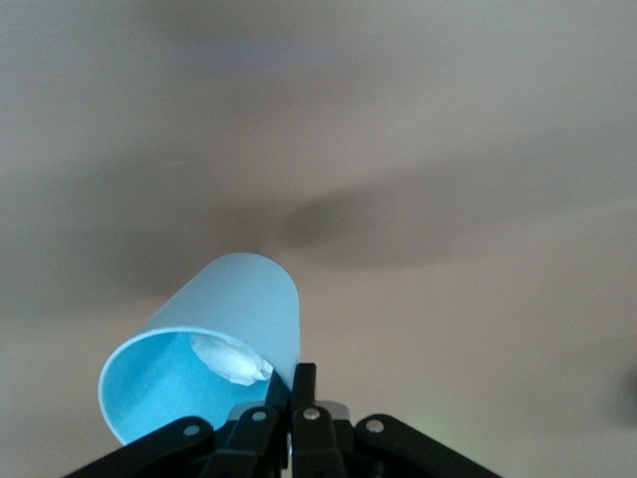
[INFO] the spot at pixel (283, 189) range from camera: 23.8 cm
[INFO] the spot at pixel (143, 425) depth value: 16.6 cm
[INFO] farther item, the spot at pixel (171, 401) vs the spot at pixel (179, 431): the spot at pixel (171, 401)
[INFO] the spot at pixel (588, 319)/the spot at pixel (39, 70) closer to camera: the spot at pixel (39, 70)
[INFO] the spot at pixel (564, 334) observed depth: 31.5 cm
